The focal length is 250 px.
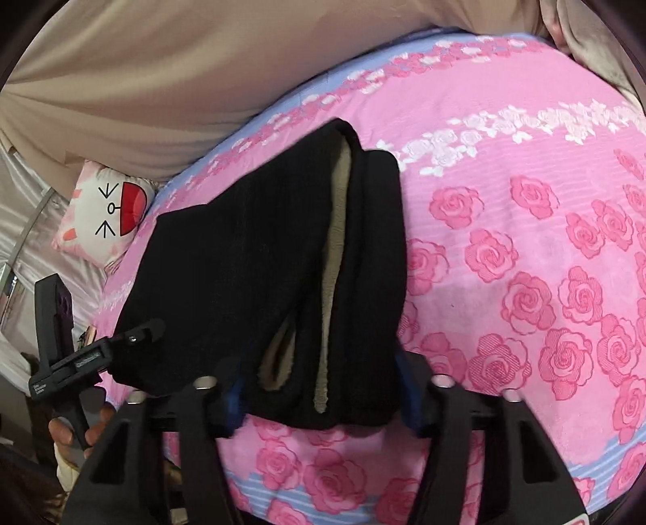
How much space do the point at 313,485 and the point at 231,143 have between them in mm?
660

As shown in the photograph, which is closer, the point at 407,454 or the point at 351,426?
the point at 407,454

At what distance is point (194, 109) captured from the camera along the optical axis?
1.477ft

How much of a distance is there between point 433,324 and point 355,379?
0.050m

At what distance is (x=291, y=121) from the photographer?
389 millimetres

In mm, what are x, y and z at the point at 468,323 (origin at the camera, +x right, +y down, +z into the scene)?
(73, 26, 110)

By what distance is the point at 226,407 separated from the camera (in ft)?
0.225

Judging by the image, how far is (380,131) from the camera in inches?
8.98

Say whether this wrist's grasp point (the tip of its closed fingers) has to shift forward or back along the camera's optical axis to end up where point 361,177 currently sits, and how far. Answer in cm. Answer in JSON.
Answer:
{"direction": "forward", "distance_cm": 3.2}

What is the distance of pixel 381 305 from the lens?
12.2 cm

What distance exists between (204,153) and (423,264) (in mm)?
730

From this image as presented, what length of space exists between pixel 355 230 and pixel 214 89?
1.720 feet

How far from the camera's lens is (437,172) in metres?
0.167

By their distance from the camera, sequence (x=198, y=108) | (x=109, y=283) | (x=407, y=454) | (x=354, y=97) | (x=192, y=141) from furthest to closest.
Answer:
(x=109, y=283) > (x=192, y=141) > (x=198, y=108) > (x=354, y=97) > (x=407, y=454)

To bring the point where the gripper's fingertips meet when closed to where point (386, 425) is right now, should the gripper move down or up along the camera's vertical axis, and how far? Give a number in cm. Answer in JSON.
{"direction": "down", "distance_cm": 3.8}

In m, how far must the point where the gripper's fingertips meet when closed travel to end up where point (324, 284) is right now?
0.032

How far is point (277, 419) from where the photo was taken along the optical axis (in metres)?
0.121

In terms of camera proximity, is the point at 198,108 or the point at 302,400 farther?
the point at 198,108

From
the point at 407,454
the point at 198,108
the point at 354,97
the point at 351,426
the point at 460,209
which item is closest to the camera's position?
the point at 407,454

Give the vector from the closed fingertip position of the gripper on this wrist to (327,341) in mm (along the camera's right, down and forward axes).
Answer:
(1, -1, -2)

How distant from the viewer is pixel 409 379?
0.082m

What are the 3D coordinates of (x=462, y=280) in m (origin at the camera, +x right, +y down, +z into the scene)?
(0.076, 0.004, 0.122)

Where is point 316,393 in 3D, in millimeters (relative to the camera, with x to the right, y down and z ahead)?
(-4, 63, 119)

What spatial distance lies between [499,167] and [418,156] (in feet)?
0.233

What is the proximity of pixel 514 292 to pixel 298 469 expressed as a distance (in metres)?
0.153

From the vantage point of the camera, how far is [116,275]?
0.631 meters

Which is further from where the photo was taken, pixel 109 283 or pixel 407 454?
pixel 109 283
